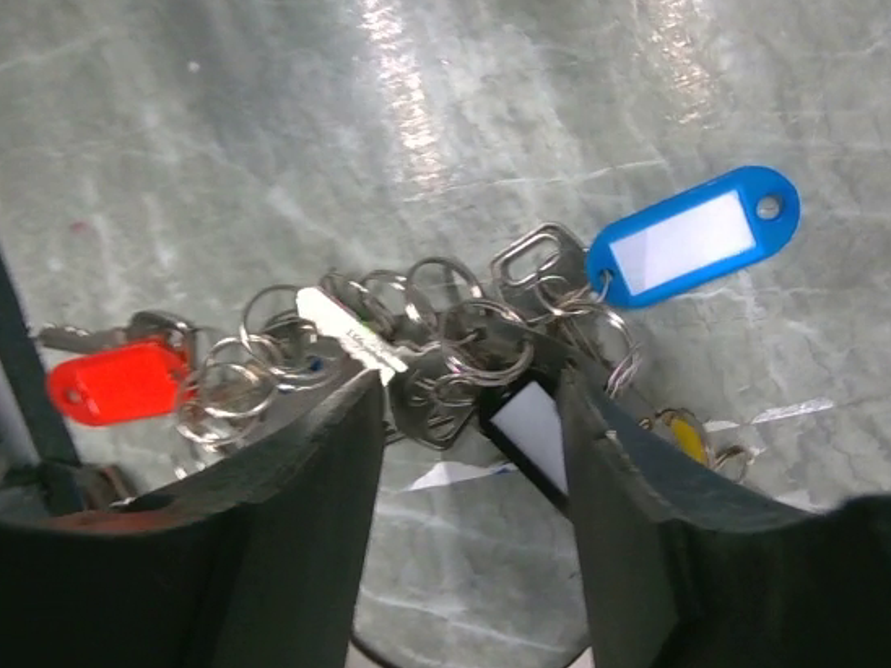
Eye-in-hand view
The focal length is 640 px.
Do you know how wide the blue-tagged key near (x=690, y=234) is? Measure in mm. Leave out the unit.
21

The red key near (x=116, y=382) or the black-tagged key near (x=530, y=428): which one is farther away from the camera?
red key

Report the longest visible dimension of the blue-tagged key near (x=690, y=234). Measure in mm. Leave out the unit.
50

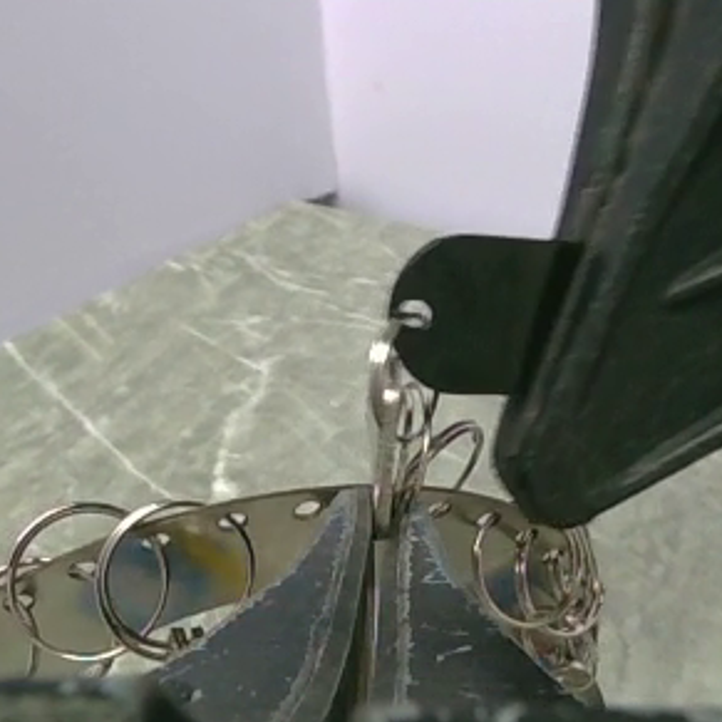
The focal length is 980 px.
Do you know how wide the black key near (x=467, y=313) is? Measure in mm. Leave out the unit.
23

